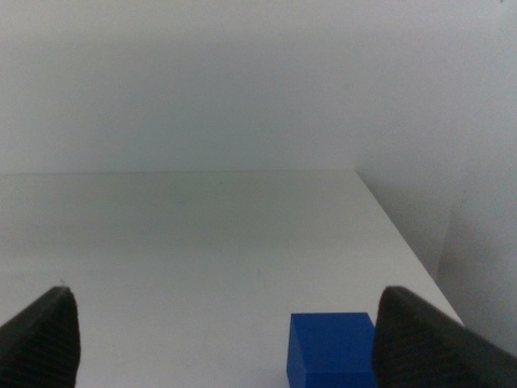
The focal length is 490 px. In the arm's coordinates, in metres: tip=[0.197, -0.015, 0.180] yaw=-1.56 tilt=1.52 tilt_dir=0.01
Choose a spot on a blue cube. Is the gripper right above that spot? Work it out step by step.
Blue cube: at (331, 347)
Where the gripper would land: below the picture
Error right in the picture ≈ 0.067 m
Error up in the picture ≈ 0.129 m
Picture right, in the arm's axes = (cos(yaw), sin(yaw)) = (cos(-1.56), sin(-1.56)) = (0.011, -1.000)
Picture up, in the arm's axes = (-sin(yaw), cos(yaw)) = (1.000, 0.011)
Move = error right × picture right + error up × picture up = 0.067 × (0.011, -1.000) + 0.129 × (1.000, 0.011) = (0.130, -0.066) m
Goal = tip + move = (0.197, -0.015) + (0.130, -0.066) = (0.327, -0.081) m
Length of the move = √(0.130² + (-0.066)²) = 0.146 m
Lined up (within 0.02 m)? 0.146 ≥ 0.02, so no
